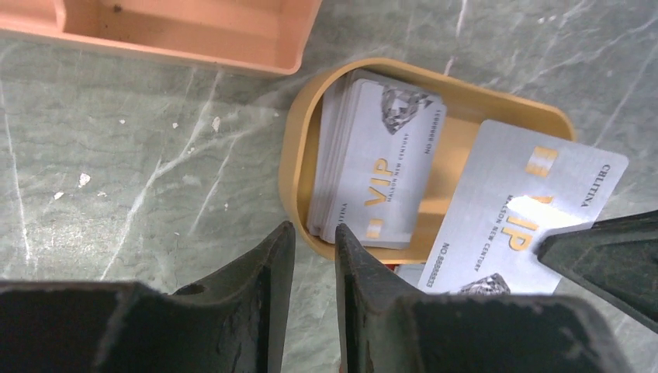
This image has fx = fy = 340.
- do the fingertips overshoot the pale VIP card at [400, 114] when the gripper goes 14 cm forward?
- yep
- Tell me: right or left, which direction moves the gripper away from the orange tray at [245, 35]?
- right
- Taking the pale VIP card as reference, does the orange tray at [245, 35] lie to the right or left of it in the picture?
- left
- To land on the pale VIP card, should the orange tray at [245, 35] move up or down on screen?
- down
